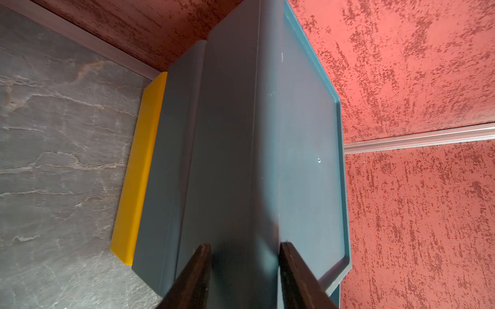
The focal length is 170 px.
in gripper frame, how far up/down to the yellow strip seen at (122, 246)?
Down by 2.8 in.
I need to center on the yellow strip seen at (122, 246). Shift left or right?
Left.
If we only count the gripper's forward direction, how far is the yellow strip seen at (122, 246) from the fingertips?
2.2 in.
